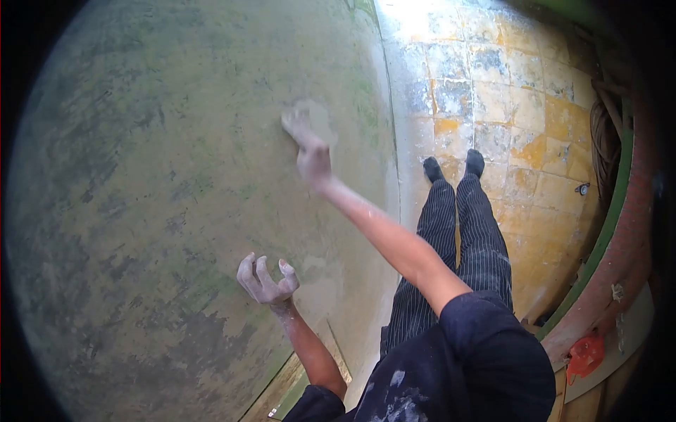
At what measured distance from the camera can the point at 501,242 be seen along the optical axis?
0.517 metres

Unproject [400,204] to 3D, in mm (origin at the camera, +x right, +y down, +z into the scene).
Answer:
(388, -102, 1257)

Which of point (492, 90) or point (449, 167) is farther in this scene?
point (449, 167)

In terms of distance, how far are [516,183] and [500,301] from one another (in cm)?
98.6

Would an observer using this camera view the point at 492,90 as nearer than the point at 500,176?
Yes

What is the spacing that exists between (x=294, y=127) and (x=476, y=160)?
91.2 centimetres

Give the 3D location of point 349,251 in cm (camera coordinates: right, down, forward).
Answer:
(4.5, 10.1, 72.3)

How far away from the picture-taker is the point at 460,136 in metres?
0.866

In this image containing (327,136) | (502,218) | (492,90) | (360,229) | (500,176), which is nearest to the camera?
(360,229)

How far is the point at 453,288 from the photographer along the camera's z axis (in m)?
0.257

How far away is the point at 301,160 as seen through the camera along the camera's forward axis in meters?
0.401

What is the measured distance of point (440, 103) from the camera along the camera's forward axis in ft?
2.710

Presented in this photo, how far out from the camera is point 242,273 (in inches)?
12.36

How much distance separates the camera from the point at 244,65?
0.267 meters

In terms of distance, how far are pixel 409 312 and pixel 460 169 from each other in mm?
801

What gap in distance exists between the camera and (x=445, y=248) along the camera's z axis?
0.695 meters

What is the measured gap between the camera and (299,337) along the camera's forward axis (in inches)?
14.87

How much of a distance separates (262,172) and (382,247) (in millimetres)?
250

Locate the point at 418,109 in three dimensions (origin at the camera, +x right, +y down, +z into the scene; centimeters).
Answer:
(40.2, -54.6, 89.8)

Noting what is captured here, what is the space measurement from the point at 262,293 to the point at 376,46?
1006 millimetres

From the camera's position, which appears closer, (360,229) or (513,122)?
(360,229)

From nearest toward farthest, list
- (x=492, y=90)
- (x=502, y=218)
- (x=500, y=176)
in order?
(x=492, y=90) → (x=500, y=176) → (x=502, y=218)

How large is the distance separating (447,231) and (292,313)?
2.202ft
